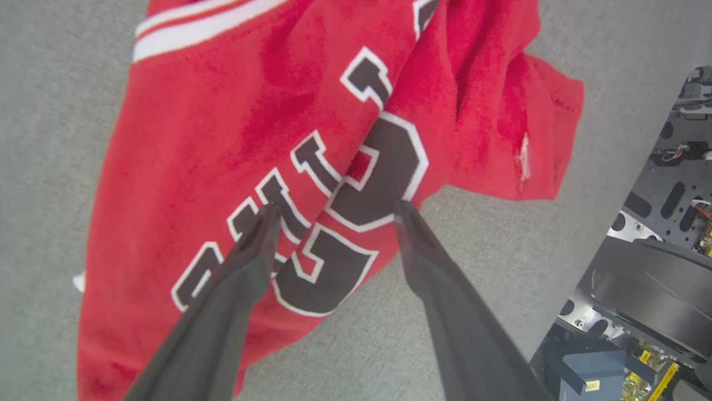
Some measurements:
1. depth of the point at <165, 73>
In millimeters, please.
Looks like 110 millimeters.
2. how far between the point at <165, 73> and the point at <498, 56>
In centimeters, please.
It comes to 13.3 centimeters.
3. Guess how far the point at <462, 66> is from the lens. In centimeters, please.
The camera is 11.3 centimeters from the point at <462, 66>.
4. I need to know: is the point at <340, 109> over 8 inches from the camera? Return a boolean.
false
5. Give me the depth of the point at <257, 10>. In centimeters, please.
The point at <257, 10> sits about 10.8 centimeters away.
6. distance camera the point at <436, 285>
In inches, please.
Maybe 2.9 inches.
